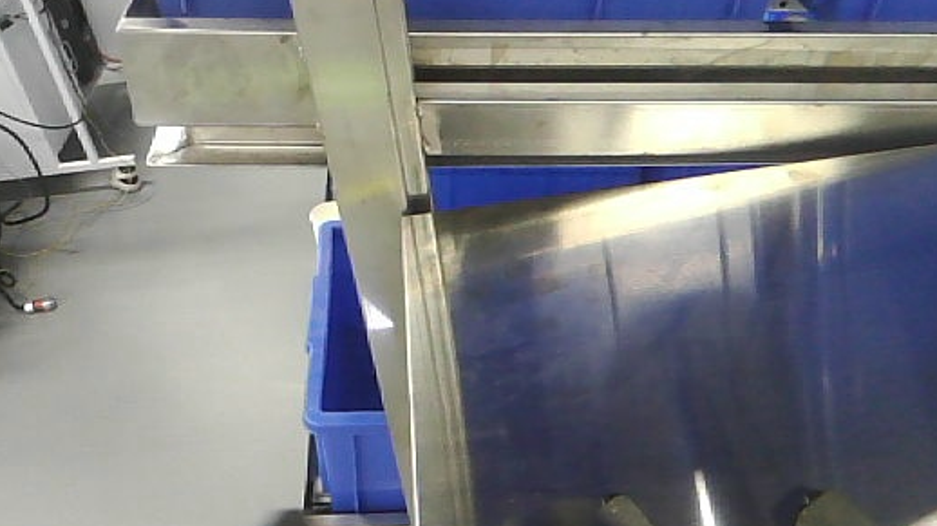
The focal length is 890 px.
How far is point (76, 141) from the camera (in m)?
2.184
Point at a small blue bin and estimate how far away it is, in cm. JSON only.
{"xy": [344, 416], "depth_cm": 85.0}
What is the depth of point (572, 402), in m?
0.451
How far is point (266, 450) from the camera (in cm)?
150.4
